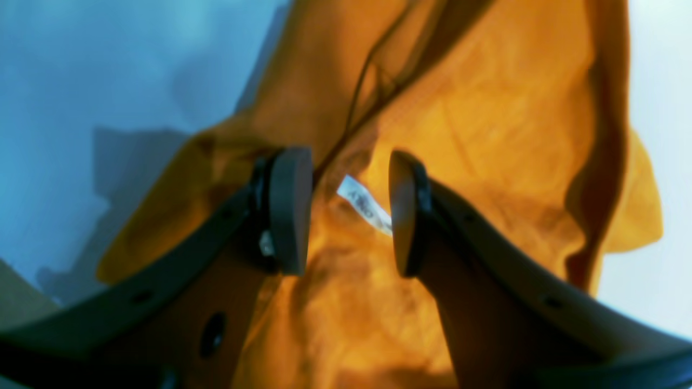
- pixel [626, 276] vs the tag at [363, 205], which is further away
A. the tag at [363, 205] B. pixel [626, 276]
- B
- pixel [258, 34] vs pixel [523, 124], which is further away
A. pixel [258, 34] B. pixel [523, 124]
- B
- pixel [110, 109] vs pixel [234, 225], which is further away
A. pixel [234, 225] B. pixel [110, 109]
- B
- distance from camera to pixel [327, 135]?
A. 0.146 m B. 0.291 m
- A
- i need the depth for pixel [358, 228]
A. 0.157 m B. 0.238 m C. 0.103 m
- A
